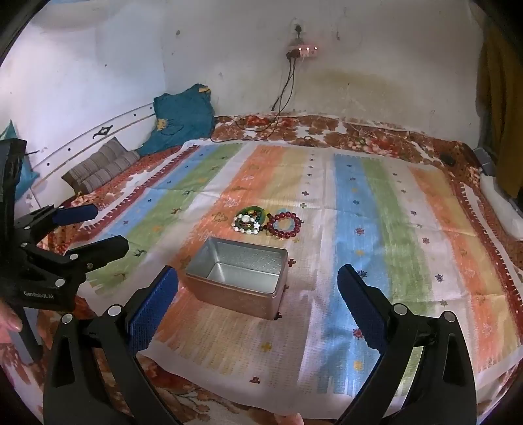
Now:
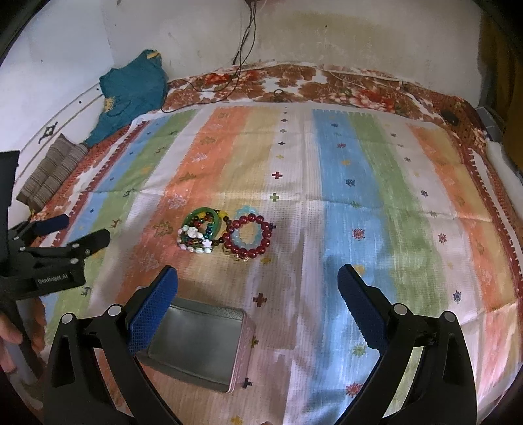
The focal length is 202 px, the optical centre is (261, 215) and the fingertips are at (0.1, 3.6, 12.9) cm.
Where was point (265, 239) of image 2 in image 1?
[297, 227]
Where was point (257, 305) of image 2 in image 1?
[289, 265]
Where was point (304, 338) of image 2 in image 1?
[321, 285]
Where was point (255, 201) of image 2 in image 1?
[290, 206]
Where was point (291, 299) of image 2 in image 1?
[313, 261]
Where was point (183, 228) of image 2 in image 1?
[238, 216]
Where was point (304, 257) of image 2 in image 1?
[322, 241]
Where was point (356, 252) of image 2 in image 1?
[358, 242]
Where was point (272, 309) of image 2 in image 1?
[299, 267]
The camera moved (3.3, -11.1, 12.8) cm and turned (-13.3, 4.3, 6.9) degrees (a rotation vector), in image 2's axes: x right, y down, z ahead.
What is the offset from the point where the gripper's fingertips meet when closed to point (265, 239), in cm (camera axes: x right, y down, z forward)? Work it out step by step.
In image 1: (297, 227)
Lens distortion: small
Corrected for the turn = (297, 227) rotated by (13.3, -4.3, -6.9) degrees = (280, 176)
Parallax in y = 176 - 239 = -63 px
Pixels from centre = 176 - 215 = -39 px
Depth = (focal length * move down - pixels from centre * move ahead) / parallax = (202 * (-11.1) - (-39) * 12.8) / (-63) = (-2242.2 - (-499.2)) / (-63) = -1743 / (-63) = 27.7 cm
Right of the camera = (x - centre x) * depth / focal length = (265 - 261) * 27.7 / 202 = 0.5 cm
Down from the camera = (y - centre y) * depth / focal length = (239 - 215) * 27.7 / 202 = 3.3 cm
From the fingertips = (right, down, depth) - fingertips = (0.5, 3.3, 27.7) - (0.1, 3.6, 12.9) = (0.4, -0.3, 14.8) cm
Between the fingers? no
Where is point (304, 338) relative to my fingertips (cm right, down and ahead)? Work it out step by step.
In image 1: (321, 285)
Lens distortion: too large to triangulate
Depth by eye ≈ 20.2 cm
Right of the camera ≈ 5.1 cm
Down from the camera ≈ 14.6 cm
From the fingertips = (right, down, depth) - fingertips = (5.1, 14.6, 20.2) - (0.1, 3.6, 12.9) = (5.0, 11.0, 7.3) cm
Between the fingers? no
